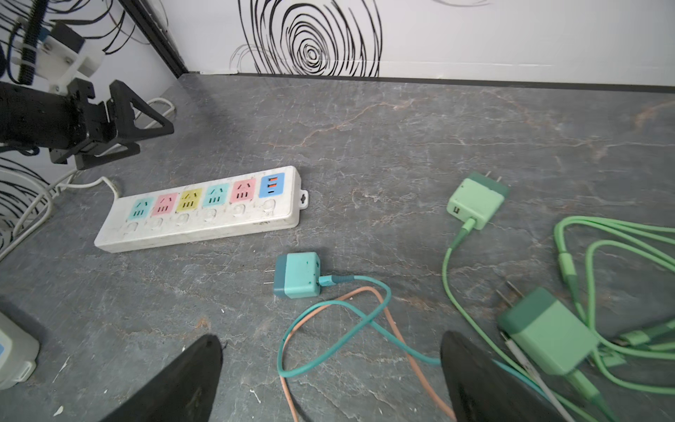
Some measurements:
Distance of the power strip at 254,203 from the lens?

30.4 centimetres.

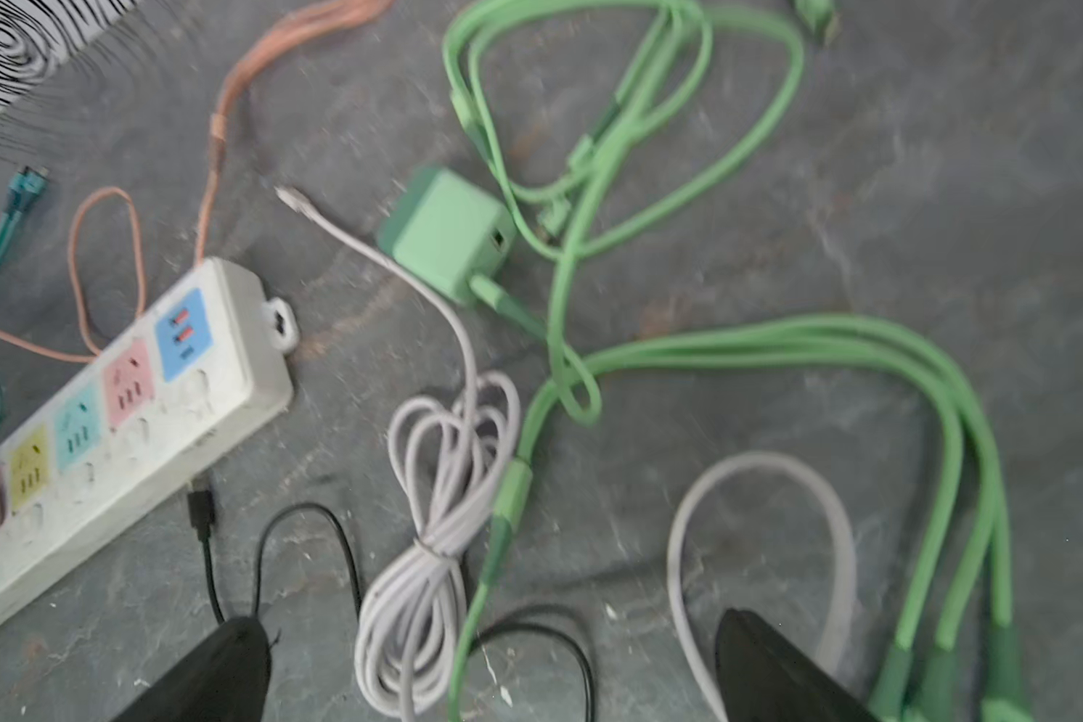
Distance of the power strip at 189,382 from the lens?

23.0 centimetres.

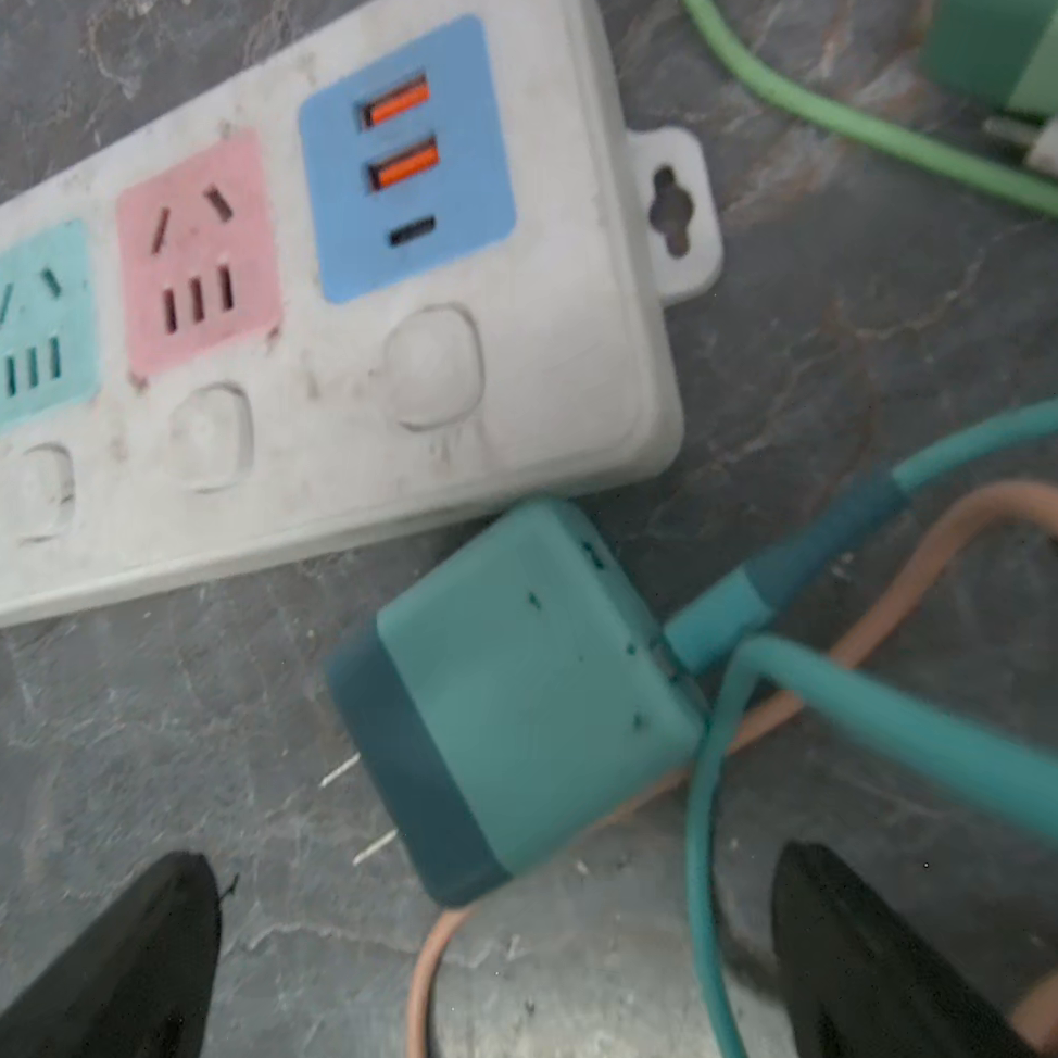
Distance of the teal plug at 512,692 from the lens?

10.3 centimetres.

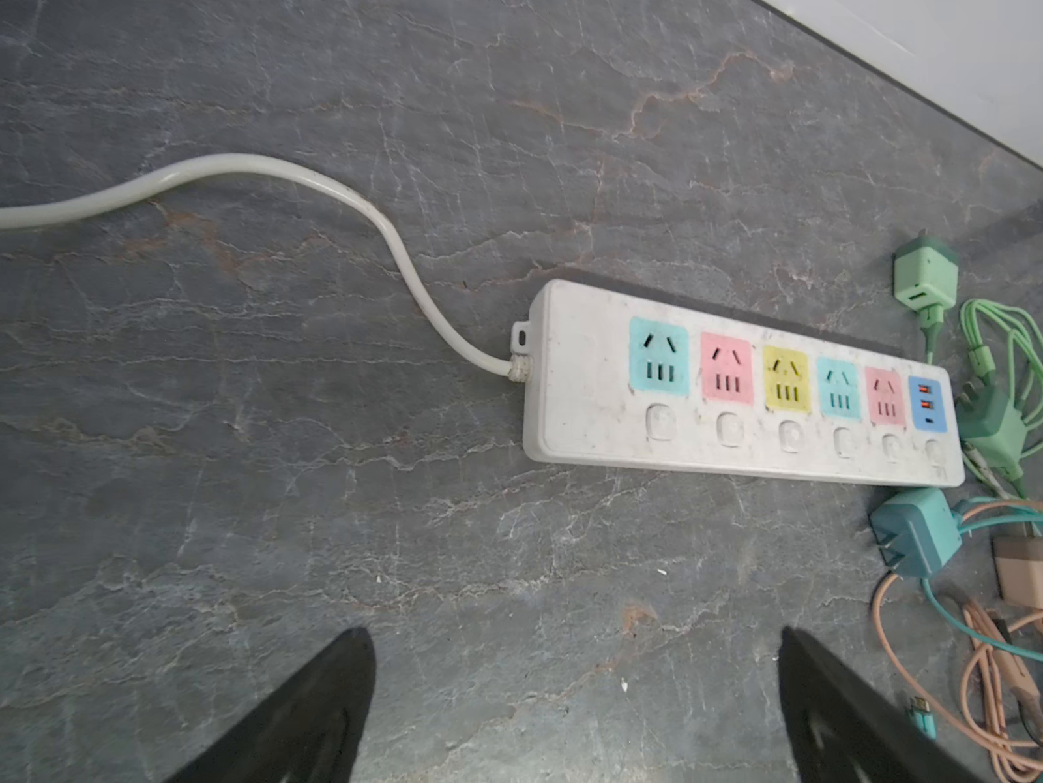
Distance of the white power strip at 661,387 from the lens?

21.5 centimetres.

